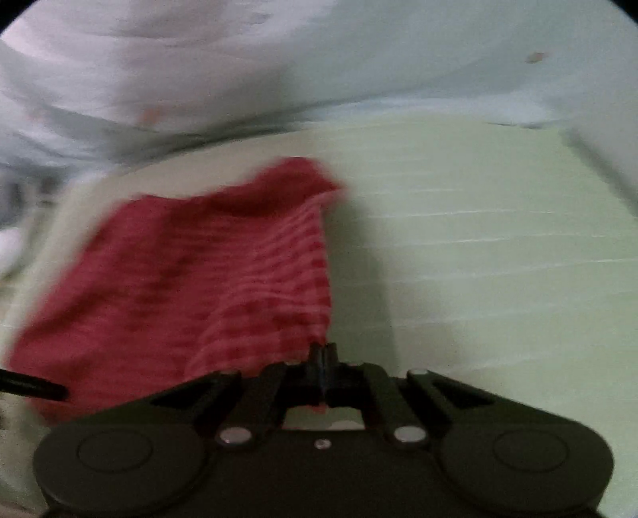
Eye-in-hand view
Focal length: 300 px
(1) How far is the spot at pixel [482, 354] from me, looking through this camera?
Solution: ~21.5 centimeters.
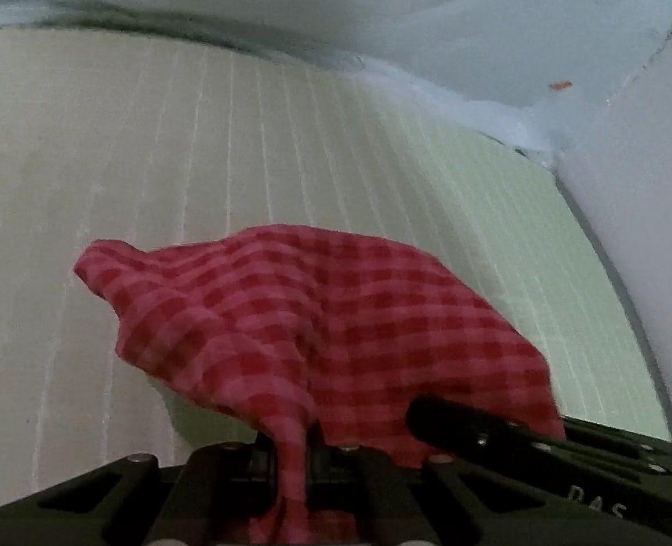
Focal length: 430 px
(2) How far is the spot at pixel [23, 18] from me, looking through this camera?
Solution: ~39.0 centimeters.
